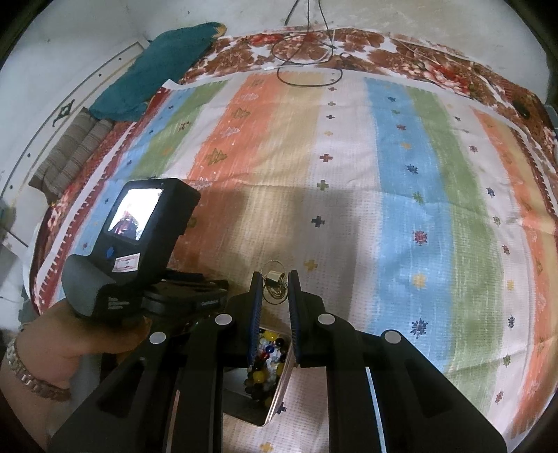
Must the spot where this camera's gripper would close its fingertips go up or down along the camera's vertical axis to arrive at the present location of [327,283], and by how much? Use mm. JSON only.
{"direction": "down", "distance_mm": 25}

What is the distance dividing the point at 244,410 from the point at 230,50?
1008mm

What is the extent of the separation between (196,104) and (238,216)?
394 mm

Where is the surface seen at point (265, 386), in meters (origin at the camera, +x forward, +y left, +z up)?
(0.181, 0.013, -0.167)

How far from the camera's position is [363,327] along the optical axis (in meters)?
0.20

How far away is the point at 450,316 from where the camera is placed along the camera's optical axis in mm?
181

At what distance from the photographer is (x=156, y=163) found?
385 millimetres

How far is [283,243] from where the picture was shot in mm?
264

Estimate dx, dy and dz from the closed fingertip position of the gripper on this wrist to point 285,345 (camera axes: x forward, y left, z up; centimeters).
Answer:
(6.8, -0.6, -8.4)

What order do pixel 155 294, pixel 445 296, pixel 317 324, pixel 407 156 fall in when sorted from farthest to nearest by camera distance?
pixel 407 156, pixel 445 296, pixel 155 294, pixel 317 324

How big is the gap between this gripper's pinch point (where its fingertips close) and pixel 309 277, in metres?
0.12

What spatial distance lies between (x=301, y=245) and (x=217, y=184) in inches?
6.52

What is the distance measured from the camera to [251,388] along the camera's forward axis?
0.18 meters

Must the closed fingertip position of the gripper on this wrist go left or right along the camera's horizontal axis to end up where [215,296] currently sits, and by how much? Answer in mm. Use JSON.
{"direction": "left", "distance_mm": 49}

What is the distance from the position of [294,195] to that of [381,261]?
14.4 centimetres

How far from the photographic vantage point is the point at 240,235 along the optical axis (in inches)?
10.98

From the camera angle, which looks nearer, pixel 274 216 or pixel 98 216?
pixel 274 216

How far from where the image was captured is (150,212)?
0.13 meters

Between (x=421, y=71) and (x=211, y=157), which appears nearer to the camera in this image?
(x=211, y=157)

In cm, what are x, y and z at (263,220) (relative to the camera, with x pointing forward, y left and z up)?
(28.4, 2.0, 1.0)

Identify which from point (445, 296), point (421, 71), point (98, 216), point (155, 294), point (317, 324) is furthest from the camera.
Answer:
point (421, 71)

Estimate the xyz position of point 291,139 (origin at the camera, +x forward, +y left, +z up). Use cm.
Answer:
(34.7, -2.2, 15.2)

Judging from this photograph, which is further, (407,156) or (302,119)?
(302,119)

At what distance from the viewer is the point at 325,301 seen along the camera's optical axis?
0.730 feet

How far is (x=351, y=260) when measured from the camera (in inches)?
9.37

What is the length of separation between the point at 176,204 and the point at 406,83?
2.049ft

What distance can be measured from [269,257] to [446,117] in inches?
19.80
